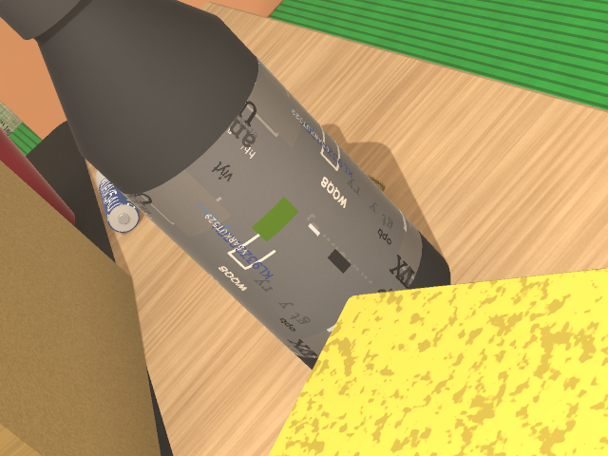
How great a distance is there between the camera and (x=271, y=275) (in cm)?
37.7

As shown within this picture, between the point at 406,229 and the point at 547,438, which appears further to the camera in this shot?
the point at 406,229

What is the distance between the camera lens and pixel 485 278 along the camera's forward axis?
0.396 metres

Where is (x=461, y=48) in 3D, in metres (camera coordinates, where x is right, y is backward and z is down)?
(0.247, -2.102, -0.281)

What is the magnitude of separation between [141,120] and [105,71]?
1.5 cm

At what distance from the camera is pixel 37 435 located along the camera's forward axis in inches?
15.12

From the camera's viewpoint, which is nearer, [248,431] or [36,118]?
[248,431]

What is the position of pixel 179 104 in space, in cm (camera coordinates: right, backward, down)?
(-3.2, -34.8, -3.2)

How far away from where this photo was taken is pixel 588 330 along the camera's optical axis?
29.6 centimetres

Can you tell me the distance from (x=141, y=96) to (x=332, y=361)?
86mm

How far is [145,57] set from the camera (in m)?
0.348

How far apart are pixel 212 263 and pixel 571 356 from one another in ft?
0.401

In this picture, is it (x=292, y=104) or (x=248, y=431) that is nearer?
(x=292, y=104)

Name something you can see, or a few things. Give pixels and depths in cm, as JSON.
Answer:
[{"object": "battery", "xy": [117, 206], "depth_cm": 58.8}]

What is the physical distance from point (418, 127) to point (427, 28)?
5.822 ft

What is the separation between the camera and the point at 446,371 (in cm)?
31.9

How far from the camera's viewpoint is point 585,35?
1882 mm

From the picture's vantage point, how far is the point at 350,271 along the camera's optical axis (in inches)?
14.99
